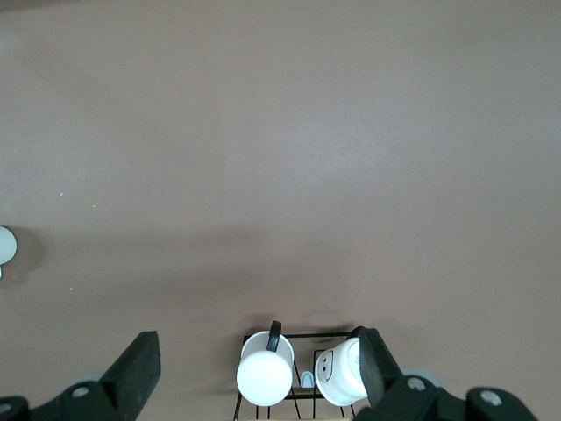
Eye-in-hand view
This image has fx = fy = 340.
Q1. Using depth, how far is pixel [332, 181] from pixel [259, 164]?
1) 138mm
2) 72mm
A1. 1

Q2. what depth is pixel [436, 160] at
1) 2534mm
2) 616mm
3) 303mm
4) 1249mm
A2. 2

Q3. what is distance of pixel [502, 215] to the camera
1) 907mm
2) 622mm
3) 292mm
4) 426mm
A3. 2

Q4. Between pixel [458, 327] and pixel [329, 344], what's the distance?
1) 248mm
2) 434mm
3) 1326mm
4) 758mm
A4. 1

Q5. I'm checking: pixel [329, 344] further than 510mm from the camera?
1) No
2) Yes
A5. 2

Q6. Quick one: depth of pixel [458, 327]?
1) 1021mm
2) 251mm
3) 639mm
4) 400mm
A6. 3

